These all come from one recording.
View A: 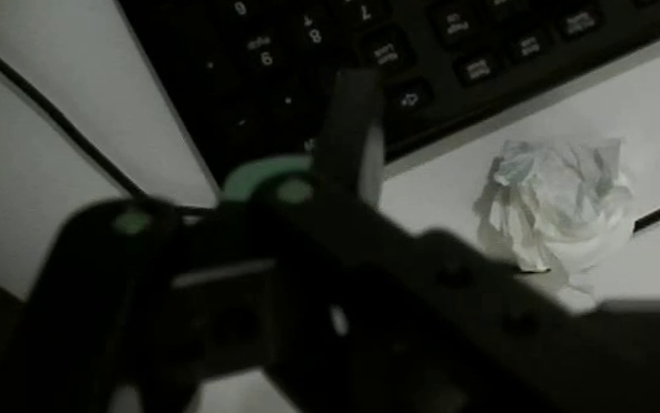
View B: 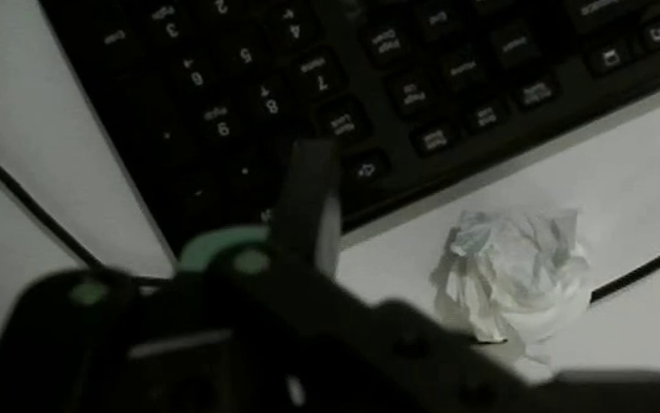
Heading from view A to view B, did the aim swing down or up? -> up
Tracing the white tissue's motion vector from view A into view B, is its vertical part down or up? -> down
